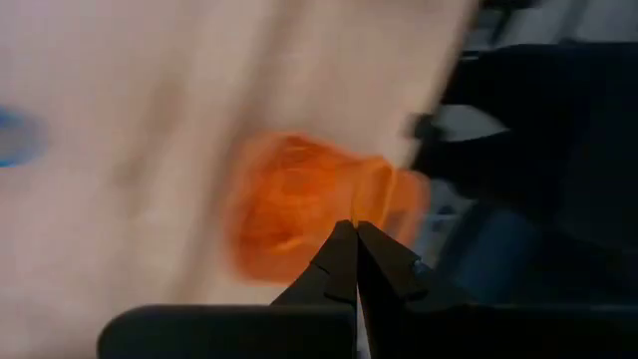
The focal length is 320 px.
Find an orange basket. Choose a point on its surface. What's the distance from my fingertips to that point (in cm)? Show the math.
Where the fingertips would meet: pixel (351, 239), depth ≈ 11.0 cm
Orange basket: pixel (304, 184), depth ≈ 26.3 cm
Forward = object depth − fingertip depth = 26.3 − 11.0 = 15.3 cm
Right of the fingertips ≈ -2.4 cm
Down from the fingertips ≈ -1.7 cm
Distance = √(forward² + right² + down²) = √(15.3² + (-2.4)² + (-1.7)²) = 15.6 cm
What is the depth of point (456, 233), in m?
1.093
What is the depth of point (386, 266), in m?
0.072
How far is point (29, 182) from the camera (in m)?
0.182
